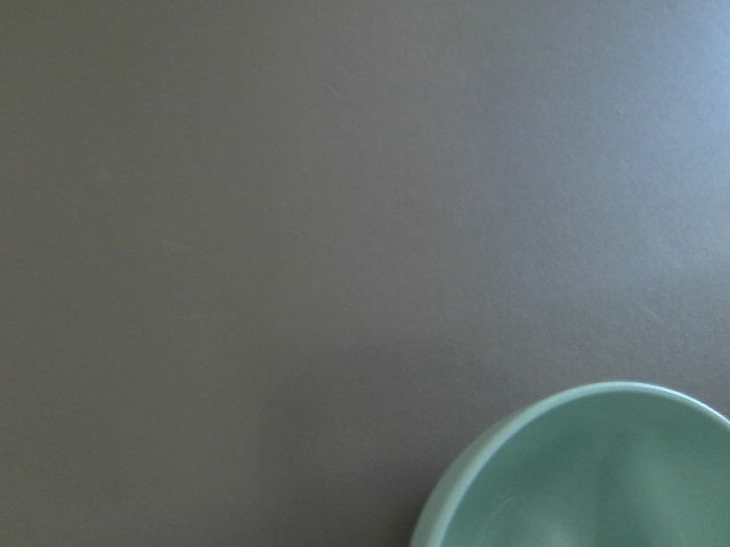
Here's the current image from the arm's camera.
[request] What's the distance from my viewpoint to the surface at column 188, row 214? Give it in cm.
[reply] 19.5 cm.
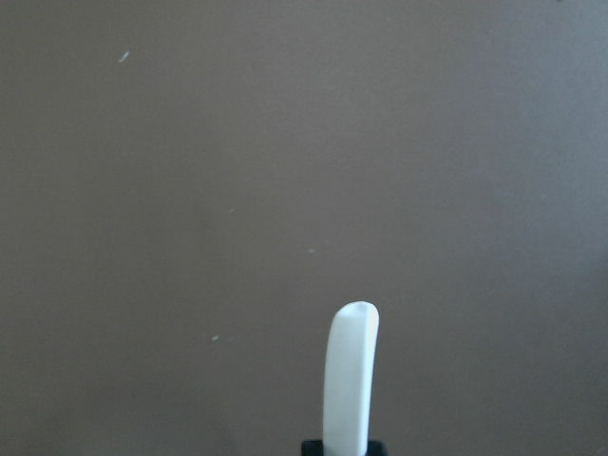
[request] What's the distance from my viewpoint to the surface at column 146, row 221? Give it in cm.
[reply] 28.0 cm.
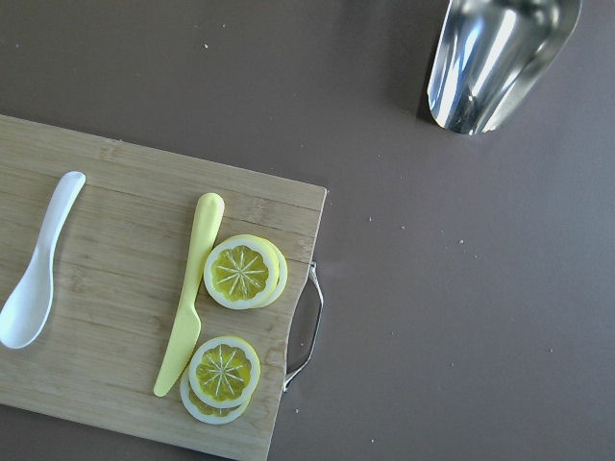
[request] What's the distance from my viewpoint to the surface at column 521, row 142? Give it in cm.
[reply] 38.4 cm.
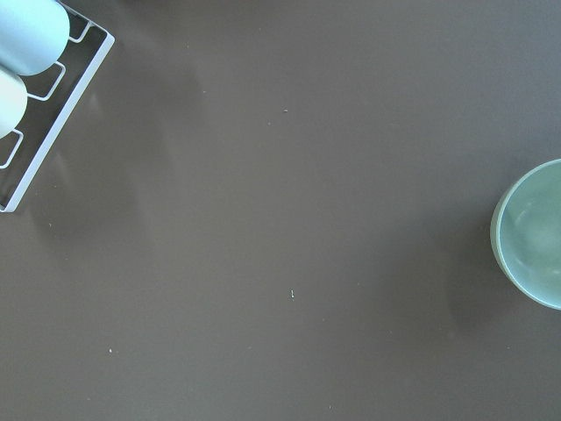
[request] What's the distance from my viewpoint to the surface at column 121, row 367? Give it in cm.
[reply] 43.8 cm.
